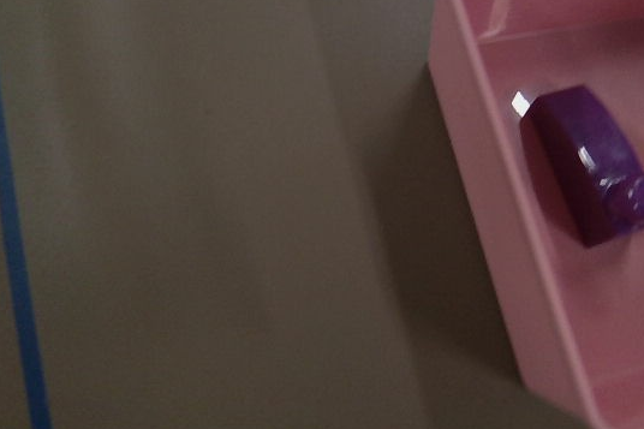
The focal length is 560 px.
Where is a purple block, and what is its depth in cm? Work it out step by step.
Position in the image: (614, 198)
Edge pixels: (565, 90), (632, 229)
Size in pixels = sqrt((632 - 565)^2 + (229 - 90)^2) = 154 px
Physical size ≈ 8.7 cm
Depth = focal length * physical size / size in pixels = 560 * 8.7 / 154 = 31.6 cm
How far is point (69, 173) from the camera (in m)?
0.323
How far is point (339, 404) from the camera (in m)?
0.302
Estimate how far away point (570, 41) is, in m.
0.351
